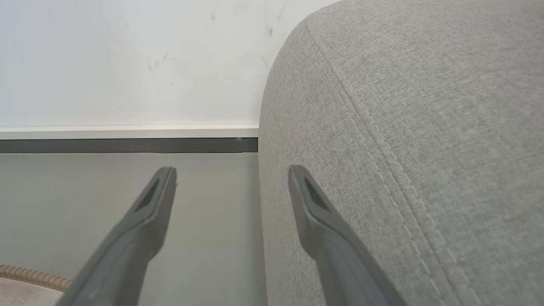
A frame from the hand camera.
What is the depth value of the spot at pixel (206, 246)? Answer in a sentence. From the viewpoint of this photo, the spot at pixel (206, 246) is 43.3 cm away.
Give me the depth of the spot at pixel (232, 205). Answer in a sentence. The range from the camera to the spot at pixel (232, 205) is 49.8 cm.
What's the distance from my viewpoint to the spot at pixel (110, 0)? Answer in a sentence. The spot at pixel (110, 0) lies at roughly 40.3 cm from the camera.
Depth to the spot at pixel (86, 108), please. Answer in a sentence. From where the picture was taken, the spot at pixel (86, 108) is about 52.0 cm away.
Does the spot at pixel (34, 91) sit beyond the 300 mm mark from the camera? Yes
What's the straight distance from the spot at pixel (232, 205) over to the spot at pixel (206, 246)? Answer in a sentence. The distance of the spot at pixel (232, 205) from the spot at pixel (206, 246) is about 9.2 cm.
